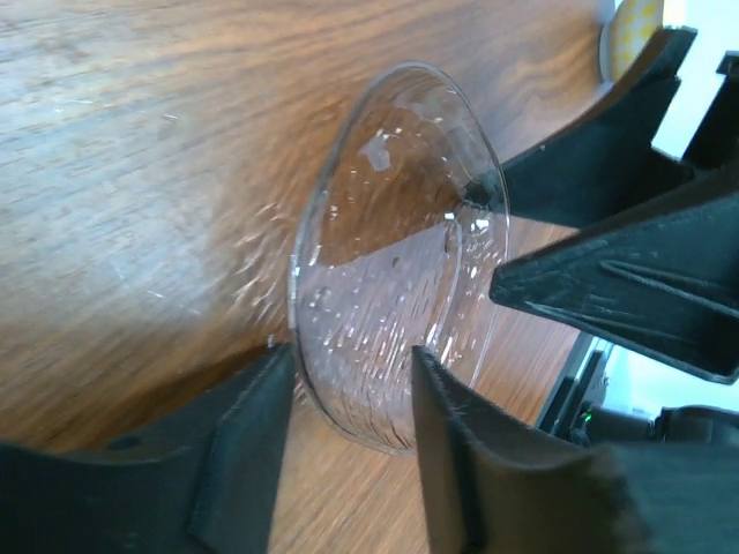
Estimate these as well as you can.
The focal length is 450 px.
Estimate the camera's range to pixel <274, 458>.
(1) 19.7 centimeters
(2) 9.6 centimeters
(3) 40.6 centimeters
2

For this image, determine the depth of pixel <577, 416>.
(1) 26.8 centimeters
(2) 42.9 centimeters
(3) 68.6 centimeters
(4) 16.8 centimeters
2

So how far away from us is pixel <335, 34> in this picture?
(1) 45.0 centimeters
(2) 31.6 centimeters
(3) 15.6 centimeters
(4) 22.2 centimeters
3

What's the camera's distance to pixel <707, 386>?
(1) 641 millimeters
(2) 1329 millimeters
1

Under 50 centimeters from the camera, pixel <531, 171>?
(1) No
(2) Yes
2

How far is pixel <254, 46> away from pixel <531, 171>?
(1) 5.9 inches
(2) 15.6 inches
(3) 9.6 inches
1

